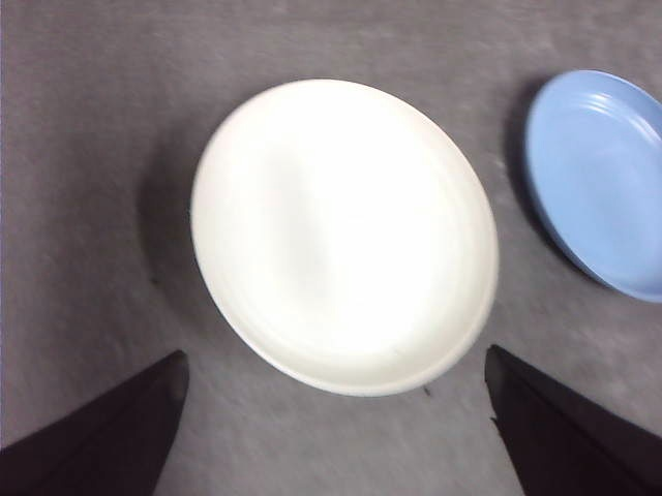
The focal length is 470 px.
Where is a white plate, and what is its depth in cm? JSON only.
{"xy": [341, 233], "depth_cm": 31.9}
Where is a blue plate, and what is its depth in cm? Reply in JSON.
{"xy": [600, 176], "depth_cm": 40.8}
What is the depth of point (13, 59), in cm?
28.0
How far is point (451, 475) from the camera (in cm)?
29.7
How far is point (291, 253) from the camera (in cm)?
30.3
